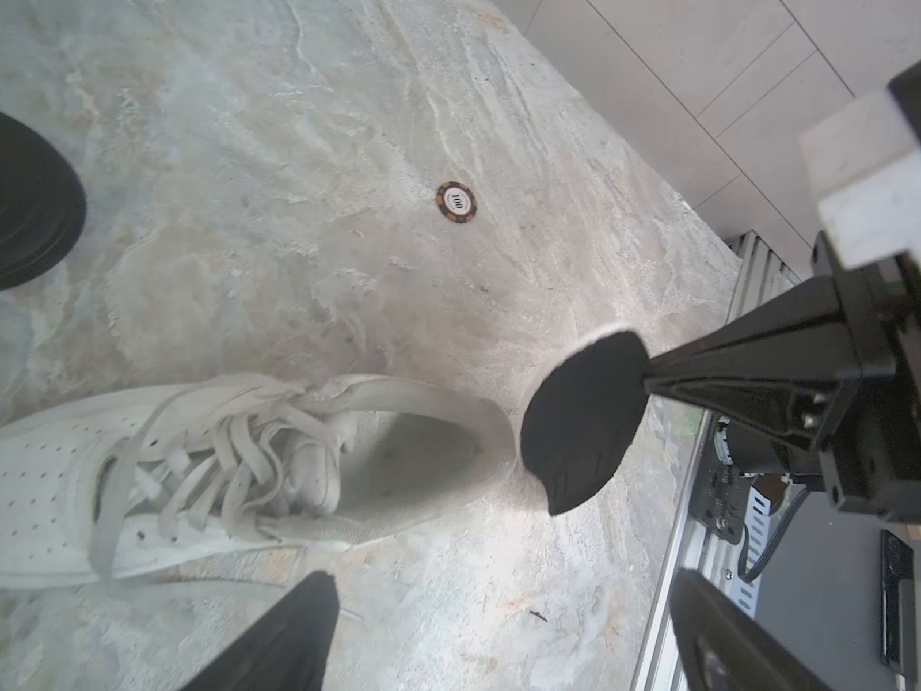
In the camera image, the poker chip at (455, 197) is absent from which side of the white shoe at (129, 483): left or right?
left
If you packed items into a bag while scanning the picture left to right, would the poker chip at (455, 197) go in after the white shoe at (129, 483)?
yes
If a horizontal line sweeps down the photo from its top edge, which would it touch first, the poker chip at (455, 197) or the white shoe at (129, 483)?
the poker chip
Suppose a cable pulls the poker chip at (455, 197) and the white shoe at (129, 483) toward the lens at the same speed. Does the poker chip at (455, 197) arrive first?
no
